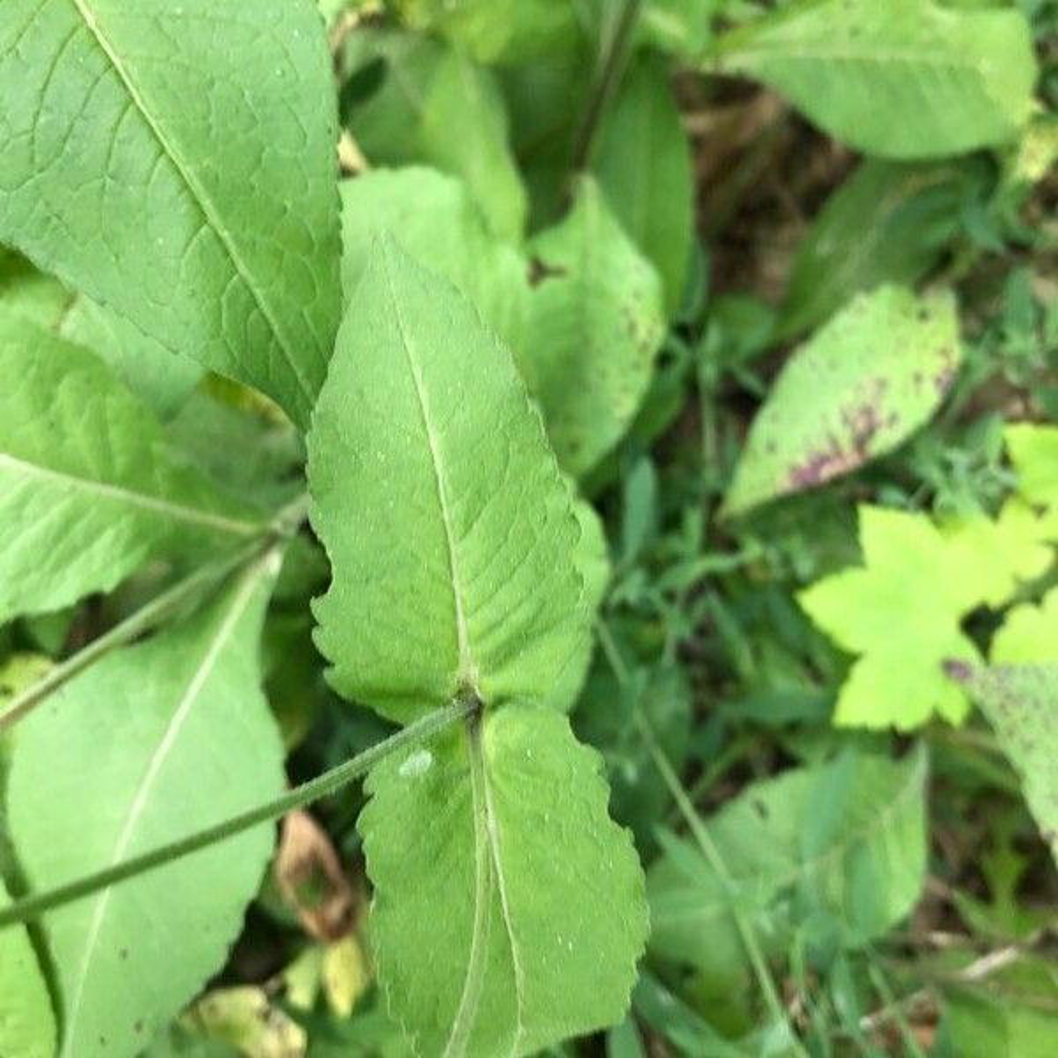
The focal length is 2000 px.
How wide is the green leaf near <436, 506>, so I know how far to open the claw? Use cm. My estimate is 4.5 centimetres.
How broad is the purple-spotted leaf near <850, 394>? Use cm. It's about 3.3 centimetres across.
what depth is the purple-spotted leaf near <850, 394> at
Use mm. 492 millimetres.
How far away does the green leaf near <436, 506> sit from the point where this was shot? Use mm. Somewhere near 360 millimetres.
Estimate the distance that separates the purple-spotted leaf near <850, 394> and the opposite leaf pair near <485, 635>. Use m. It comes to 0.162 metres.
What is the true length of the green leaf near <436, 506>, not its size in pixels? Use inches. 3.2 inches, roughly.
